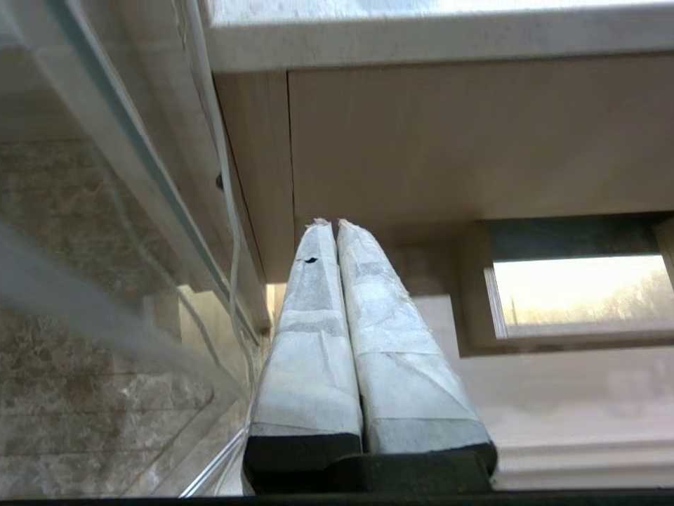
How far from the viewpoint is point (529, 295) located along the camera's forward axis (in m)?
0.899

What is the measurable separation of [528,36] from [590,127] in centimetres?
19.2

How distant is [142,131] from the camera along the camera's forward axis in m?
0.301

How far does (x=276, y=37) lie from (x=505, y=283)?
2.383 feet

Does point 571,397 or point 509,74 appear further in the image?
point 571,397

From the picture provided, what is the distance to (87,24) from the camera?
21.9cm

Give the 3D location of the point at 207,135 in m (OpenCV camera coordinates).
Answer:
(-0.101, -0.089, 0.343)

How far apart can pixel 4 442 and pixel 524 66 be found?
1086 mm

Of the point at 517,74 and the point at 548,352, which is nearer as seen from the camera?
the point at 517,74

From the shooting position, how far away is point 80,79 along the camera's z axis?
9.16 inches

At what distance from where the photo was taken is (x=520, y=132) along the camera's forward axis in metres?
0.471

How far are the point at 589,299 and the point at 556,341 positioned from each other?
194mm

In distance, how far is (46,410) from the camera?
87.8 centimetres

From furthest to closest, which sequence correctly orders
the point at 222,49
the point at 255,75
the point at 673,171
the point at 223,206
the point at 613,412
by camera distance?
the point at 613,412 → the point at 673,171 → the point at 223,206 → the point at 255,75 → the point at 222,49

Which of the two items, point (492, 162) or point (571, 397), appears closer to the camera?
point (492, 162)

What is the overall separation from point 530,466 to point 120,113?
2.437ft

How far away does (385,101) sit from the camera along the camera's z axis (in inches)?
15.83

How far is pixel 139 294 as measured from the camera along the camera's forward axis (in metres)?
0.989

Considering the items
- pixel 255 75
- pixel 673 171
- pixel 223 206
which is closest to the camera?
pixel 255 75

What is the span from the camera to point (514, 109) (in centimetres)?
43.2

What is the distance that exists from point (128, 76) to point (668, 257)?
970mm

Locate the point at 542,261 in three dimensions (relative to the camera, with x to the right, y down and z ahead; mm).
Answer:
(387, 19, 923)

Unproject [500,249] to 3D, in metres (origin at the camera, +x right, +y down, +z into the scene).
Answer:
(0.308, -0.004, 0.922)
